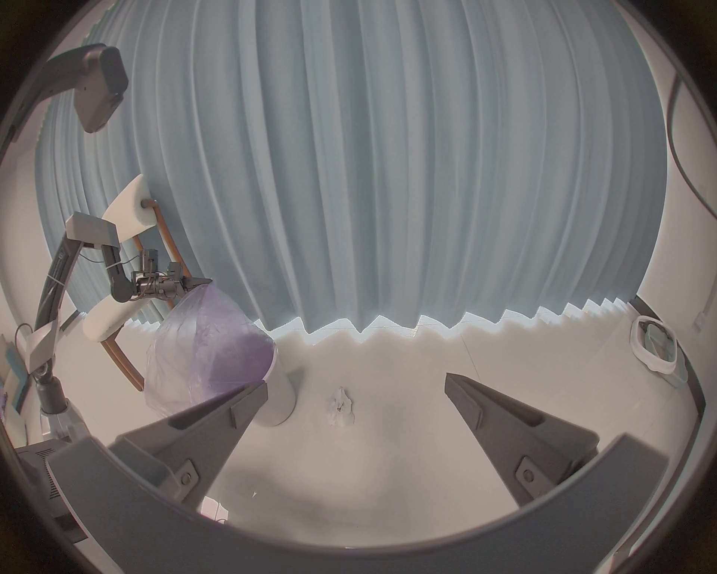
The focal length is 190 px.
Looking at this photo, would you say the spot at 421,450 is nearer to the camera than the spot at 247,210? Answer: yep
Identify whichever of the spot at 272,374 and the spot at 507,389 lies farther from the camera. Answer in a sentence. Answer: Of the pair the spot at 272,374 and the spot at 507,389, the one farther out is the spot at 507,389.
What's the z-distance of the spot at 289,451 from the camera? Answer in a sentence. Answer: From where the picture was taken, the spot at 289,451 is about 46.4 cm away.
Kindly provide the distance between the spot at 507,389 and the spot at 422,400. Answer in a sentence. Answer: The segment joining the spot at 507,389 and the spot at 422,400 has a length of 34.1 cm.
